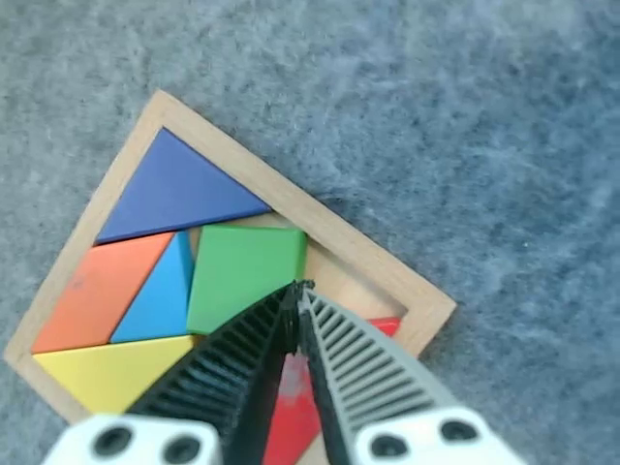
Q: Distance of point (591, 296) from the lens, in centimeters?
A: I'd say 12.2 cm.
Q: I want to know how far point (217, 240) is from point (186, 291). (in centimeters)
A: About 2.1 cm apart.
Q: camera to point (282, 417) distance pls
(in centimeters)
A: It's 14.0 cm away.
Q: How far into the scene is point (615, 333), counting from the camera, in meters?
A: Point (615, 333) sits about 0.120 m away.
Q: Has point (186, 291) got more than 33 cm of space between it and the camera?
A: No.
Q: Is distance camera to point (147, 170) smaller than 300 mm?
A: Yes.
